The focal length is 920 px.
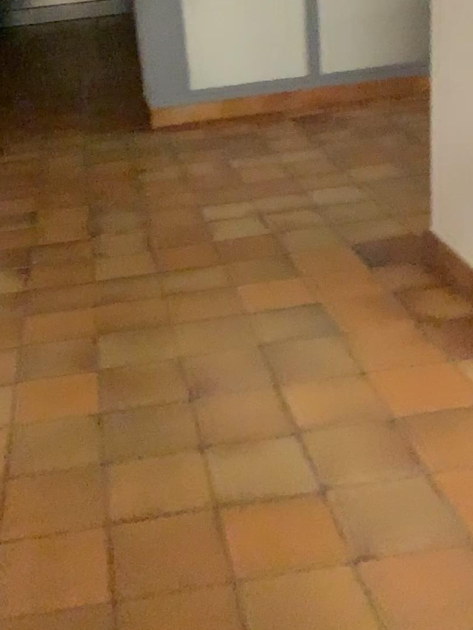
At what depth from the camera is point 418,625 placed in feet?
5.95

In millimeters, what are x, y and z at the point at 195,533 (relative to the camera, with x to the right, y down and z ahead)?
(-92, 485, 2098)

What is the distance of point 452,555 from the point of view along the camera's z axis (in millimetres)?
1982

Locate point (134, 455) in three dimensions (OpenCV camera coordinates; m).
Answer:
(-0.26, 0.36, 2.40)

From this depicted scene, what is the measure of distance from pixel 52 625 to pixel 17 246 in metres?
2.27

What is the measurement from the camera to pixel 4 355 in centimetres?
295

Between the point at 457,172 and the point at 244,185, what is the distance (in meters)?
1.49

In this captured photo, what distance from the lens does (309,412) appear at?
2526mm

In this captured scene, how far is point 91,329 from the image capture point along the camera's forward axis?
121 inches

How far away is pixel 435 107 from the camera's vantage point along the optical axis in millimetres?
3083

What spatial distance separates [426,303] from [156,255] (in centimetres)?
113

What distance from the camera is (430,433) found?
239cm

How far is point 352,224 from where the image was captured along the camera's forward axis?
12.4 ft

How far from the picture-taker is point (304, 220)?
3861mm

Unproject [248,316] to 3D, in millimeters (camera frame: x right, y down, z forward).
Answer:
(38, 3, 3083)
